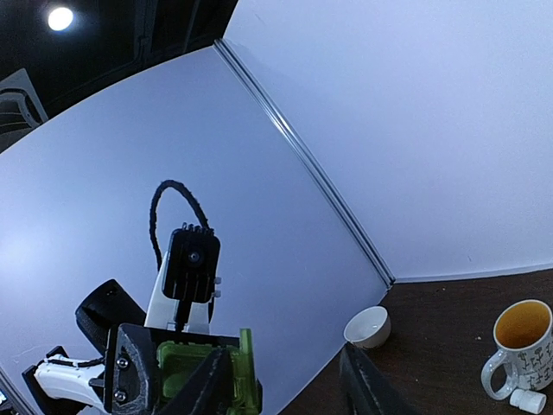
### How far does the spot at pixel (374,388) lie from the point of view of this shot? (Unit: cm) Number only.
6.4

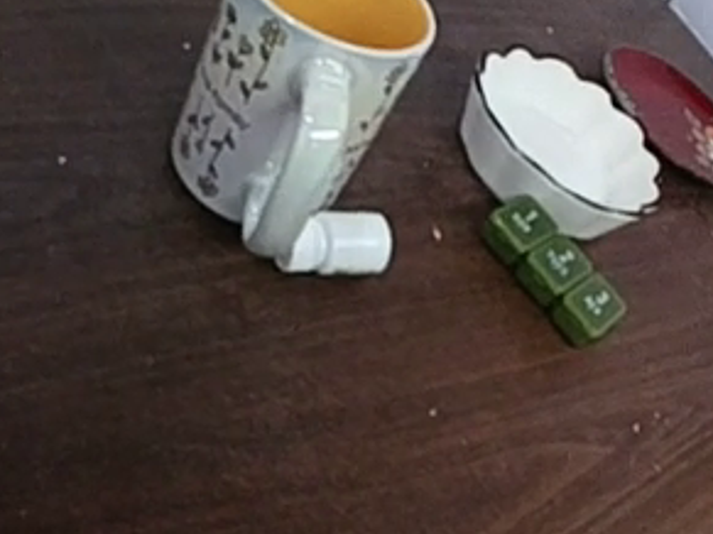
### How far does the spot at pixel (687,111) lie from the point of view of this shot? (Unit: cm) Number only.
68.0

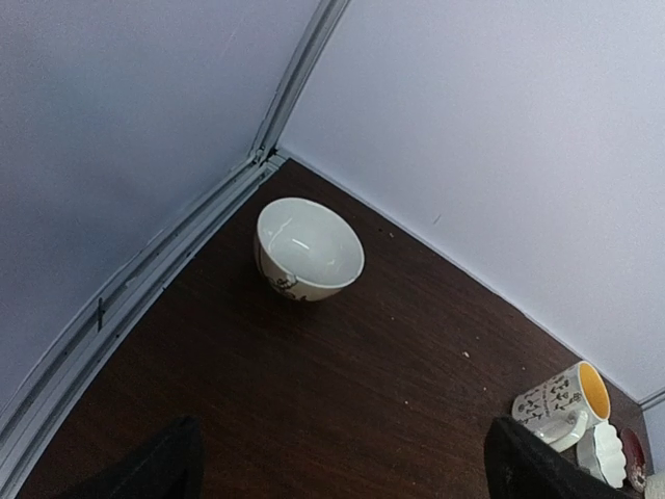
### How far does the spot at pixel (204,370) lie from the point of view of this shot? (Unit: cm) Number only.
27.8

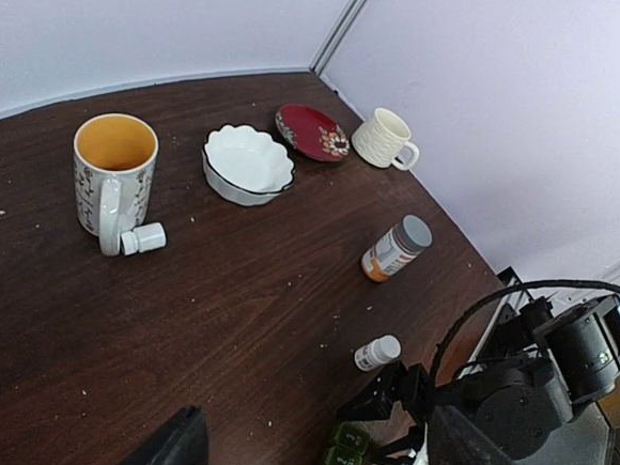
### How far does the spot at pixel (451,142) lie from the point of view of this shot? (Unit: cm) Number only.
75.7

